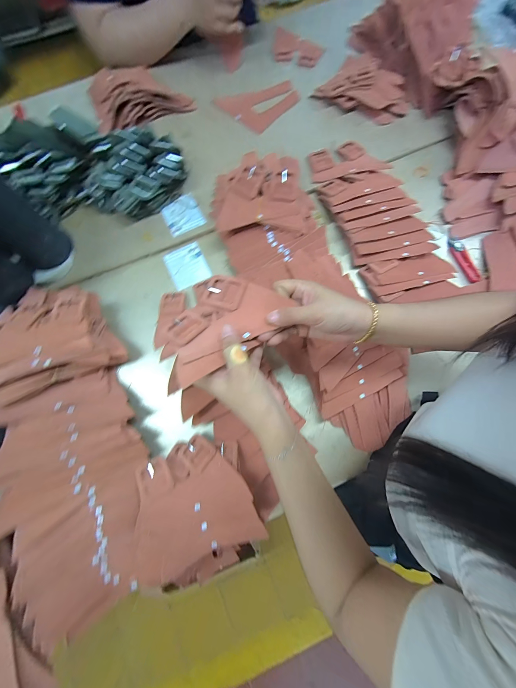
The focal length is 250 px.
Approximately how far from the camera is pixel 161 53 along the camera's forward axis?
0.61 meters

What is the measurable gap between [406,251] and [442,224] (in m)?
0.13

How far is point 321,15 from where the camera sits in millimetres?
665

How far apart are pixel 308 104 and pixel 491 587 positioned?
2.684ft

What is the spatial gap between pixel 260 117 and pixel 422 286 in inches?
21.22

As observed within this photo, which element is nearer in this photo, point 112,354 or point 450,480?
point 450,480

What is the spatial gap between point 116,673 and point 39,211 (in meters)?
1.50

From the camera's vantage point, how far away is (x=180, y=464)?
390 mm

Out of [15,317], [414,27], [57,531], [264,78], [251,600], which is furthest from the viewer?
[251,600]

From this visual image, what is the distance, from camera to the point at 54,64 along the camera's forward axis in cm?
129.1

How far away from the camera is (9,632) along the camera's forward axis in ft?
1.03

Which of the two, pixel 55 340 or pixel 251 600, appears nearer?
pixel 55 340

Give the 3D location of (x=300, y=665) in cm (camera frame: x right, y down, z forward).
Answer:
(15.1, 114.4, 90.8)

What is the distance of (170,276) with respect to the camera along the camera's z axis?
512 mm

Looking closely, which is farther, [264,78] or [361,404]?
[264,78]

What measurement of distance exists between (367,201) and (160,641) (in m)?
1.56

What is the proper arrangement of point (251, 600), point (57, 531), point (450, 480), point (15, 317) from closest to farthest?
1. point (450, 480)
2. point (57, 531)
3. point (15, 317)
4. point (251, 600)

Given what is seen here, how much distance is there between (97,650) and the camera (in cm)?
91.6

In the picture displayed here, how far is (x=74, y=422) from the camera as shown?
39.3 centimetres

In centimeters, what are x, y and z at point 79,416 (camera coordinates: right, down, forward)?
(-28.0, 11.4, 40.0)

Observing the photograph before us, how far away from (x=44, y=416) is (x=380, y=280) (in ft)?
1.98

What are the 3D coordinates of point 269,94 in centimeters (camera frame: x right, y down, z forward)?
(2.6, -57.4, 58.6)

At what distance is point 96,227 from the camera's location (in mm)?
527
